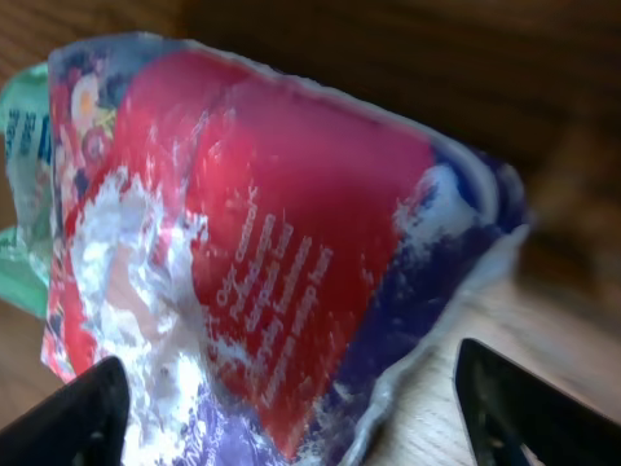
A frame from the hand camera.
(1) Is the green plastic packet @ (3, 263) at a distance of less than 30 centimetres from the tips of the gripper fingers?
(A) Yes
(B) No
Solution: A
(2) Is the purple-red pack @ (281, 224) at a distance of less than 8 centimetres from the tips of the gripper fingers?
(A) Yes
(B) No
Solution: A
